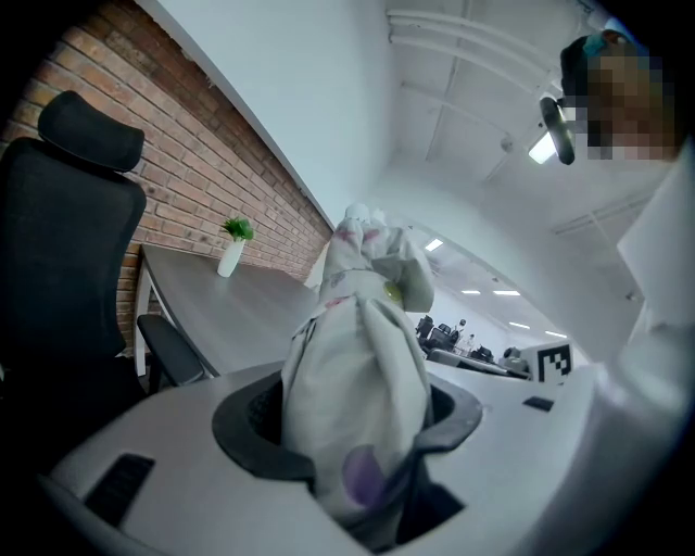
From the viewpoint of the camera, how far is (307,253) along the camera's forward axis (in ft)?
6.220

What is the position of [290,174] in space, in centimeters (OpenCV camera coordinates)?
(-35.8, -67.3, 94.0)

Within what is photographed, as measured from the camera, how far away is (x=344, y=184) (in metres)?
1.469

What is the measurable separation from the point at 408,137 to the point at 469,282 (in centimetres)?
533.3

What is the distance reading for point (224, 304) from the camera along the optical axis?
0.505m

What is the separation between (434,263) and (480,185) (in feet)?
12.744

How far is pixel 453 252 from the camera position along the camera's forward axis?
4.336 metres

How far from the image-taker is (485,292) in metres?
4.873

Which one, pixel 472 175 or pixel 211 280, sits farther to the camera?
pixel 472 175

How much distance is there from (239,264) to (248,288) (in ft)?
1.163

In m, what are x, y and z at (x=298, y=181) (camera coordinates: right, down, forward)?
(-0.326, -0.658, 1.016)

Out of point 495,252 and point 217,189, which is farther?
point 495,252

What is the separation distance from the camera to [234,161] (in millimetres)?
622

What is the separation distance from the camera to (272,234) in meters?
1.185

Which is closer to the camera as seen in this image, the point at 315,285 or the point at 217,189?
the point at 217,189

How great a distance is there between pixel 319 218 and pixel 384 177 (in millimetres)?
1343

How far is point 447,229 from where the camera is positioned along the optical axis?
6.573 ft
